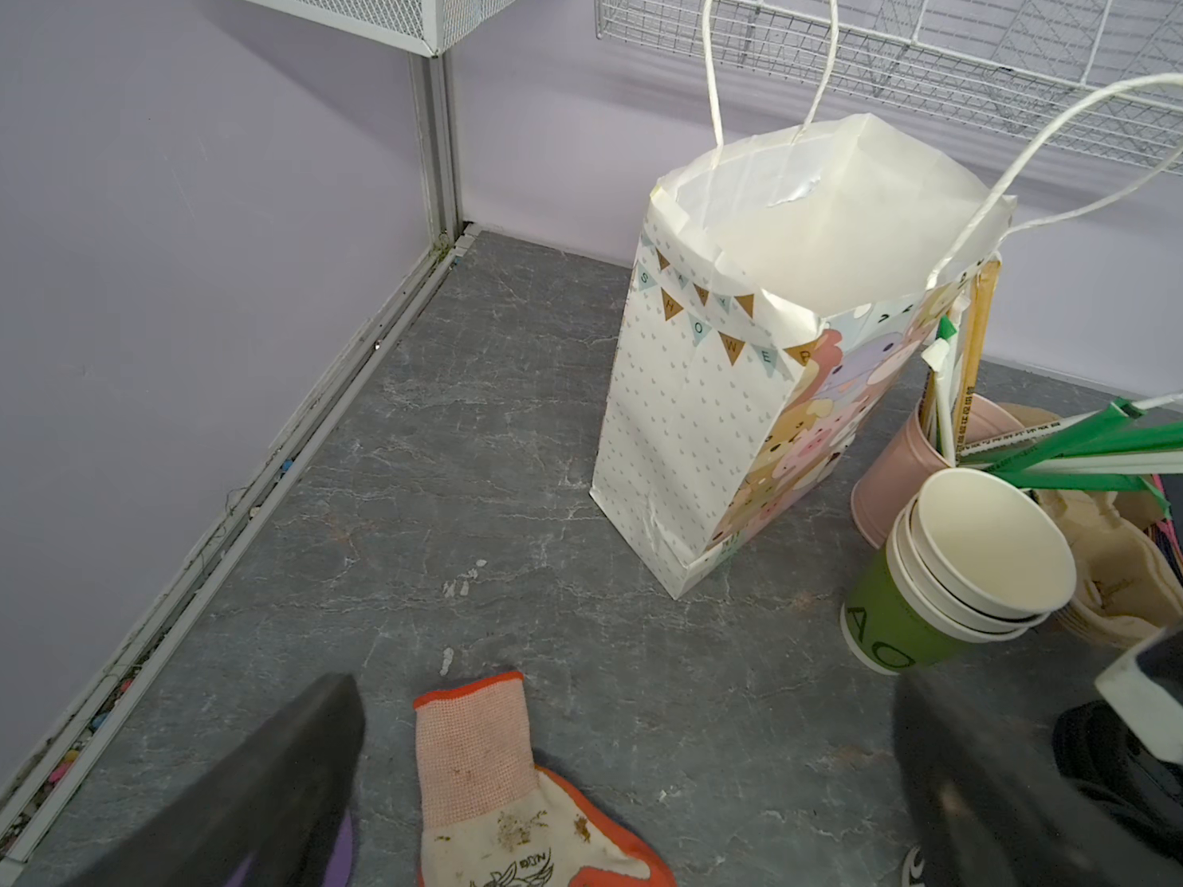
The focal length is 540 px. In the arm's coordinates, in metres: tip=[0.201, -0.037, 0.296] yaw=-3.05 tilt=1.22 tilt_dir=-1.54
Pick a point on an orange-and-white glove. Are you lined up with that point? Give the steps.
Orange-and-white glove: at (512, 829)
Spot straight below the gripper: (534, 861)
Gap right in the picture: about -0.013 m
Gap up in the picture: about 0.013 m
Picture right, in the arm's axes = (cos(yaw), sin(yaw)) = (cos(-3.05), sin(-3.05)) = (-0.996, -0.091)
Picture up, in the arm's axes = (-sin(yaw), cos(yaw)) = (0.091, -0.996)
Move = gap right * picture right + gap up * picture up = -0.013 * (-0.996, -0.091) + 0.013 * (0.091, -0.996) = (0.014, -0.012) m
Target = tip + move = (0.201, -0.037) + (0.014, -0.012) = (0.215, -0.049) m
Distance to move = sqrt(0.014^2 + (-0.012)^2) = 0.018 m
Lined up (within 0.02 m)? 0.018 < 0.02, so yes
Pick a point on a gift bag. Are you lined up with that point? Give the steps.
Gift bag: at (815, 241)
Spot straight below the gripper: (534, 861)
Gap right in the picture: about 0.183 m
Gap up in the picture: about 0.355 m
Picture right, in the arm's axes = (cos(yaw), sin(yaw)) = (cos(-3.05), sin(-3.05)) = (-0.996, -0.091)
Picture up, in the arm's axes = (-sin(yaw), cos(yaw)) = (0.091, -0.996)
Move = gap right * picture right + gap up * picture up = 0.183 * (-0.996, -0.091) + 0.355 * (0.091, -0.996) = (-0.150, -0.370) m
Target = tip + move = (0.201, -0.037) + (-0.150, -0.370) = (0.051, -0.407) m
Distance to move = sqrt((-0.150)^2 + (-0.370)^2) = 0.399 m
Lined up (within 0.02 m)? 0.399 >= 0.02, so no
